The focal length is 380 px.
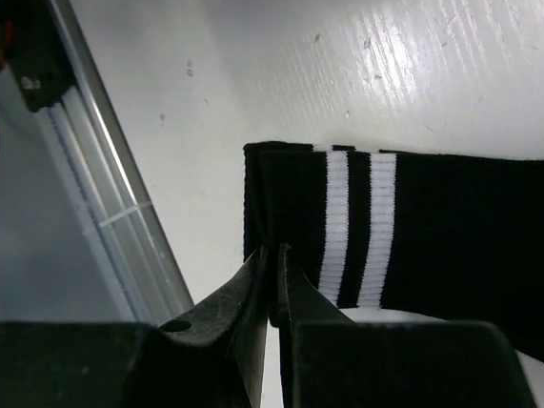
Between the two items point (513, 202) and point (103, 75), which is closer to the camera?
point (513, 202)

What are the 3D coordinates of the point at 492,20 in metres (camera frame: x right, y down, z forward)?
(0.078, -0.065, 0.128)

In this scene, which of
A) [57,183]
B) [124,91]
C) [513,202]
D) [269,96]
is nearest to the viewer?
[513,202]

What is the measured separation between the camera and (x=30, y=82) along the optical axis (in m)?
0.31

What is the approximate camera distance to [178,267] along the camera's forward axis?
10.94 inches

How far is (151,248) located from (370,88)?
20.3 cm

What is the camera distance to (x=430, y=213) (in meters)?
0.15

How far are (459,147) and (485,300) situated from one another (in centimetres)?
6.6

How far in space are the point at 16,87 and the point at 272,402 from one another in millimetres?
348

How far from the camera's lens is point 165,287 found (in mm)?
292

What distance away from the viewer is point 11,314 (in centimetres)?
52.9

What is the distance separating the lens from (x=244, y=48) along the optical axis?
19.2 cm

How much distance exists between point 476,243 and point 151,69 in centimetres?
20.7

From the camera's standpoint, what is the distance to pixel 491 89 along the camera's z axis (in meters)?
0.13

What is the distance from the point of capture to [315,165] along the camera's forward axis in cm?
15.1

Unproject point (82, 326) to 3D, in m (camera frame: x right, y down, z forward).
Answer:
(-0.018, 0.012, 0.036)

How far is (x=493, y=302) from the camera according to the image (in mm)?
152

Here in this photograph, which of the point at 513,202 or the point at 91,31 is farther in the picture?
the point at 91,31

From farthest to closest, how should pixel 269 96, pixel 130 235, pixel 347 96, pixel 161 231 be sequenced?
pixel 130 235 > pixel 161 231 > pixel 269 96 > pixel 347 96

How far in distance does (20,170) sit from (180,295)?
23.6cm

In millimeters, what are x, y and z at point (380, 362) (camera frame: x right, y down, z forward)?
(9, 14, 32)

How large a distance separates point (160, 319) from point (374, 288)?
20.8cm

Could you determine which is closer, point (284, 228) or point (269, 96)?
point (284, 228)
